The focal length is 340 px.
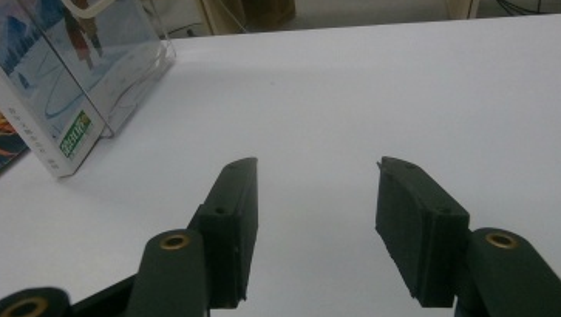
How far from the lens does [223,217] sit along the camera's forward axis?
0.074 metres

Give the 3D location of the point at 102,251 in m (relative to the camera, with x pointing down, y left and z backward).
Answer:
(0.062, 0.118, -0.225)

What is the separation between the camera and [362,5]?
1.966 meters

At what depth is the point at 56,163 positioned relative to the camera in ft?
0.902

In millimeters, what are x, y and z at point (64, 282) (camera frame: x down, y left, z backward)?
(78, 136, -213)

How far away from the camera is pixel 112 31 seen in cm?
31.8

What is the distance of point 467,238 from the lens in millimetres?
68

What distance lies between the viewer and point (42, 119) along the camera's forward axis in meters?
0.254

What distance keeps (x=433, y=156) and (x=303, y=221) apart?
0.329 feet

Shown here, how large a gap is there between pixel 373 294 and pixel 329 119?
0.478 ft

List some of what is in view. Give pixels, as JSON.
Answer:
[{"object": "clear holder", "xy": [142, 61]}]

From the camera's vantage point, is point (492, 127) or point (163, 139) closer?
point (492, 127)

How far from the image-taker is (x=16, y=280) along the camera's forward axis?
222 millimetres

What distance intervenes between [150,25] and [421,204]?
0.377 metres

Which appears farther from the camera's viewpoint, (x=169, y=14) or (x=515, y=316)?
(x=169, y=14)

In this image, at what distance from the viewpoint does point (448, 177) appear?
0.214m

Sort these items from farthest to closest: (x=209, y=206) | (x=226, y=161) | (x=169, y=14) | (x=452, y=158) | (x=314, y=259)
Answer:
(x=169, y=14), (x=226, y=161), (x=452, y=158), (x=314, y=259), (x=209, y=206)

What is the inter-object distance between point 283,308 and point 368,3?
82.78 inches
